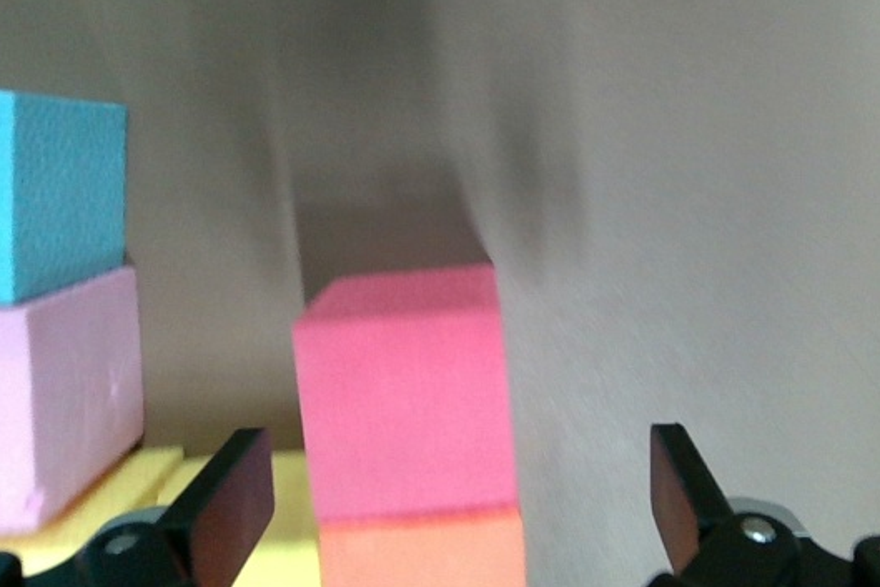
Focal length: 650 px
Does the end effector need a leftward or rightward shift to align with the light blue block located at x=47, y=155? That's left.
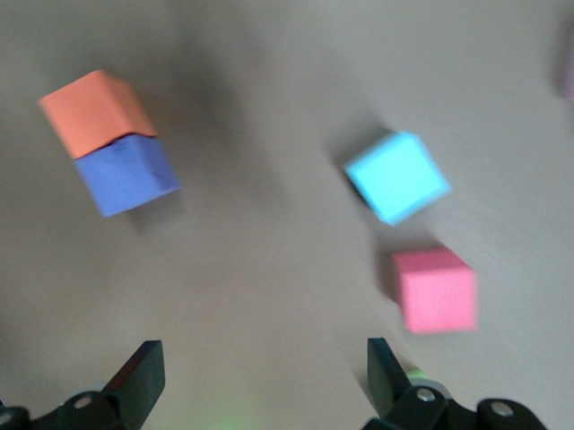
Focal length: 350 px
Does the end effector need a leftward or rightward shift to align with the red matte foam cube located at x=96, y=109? That's left.
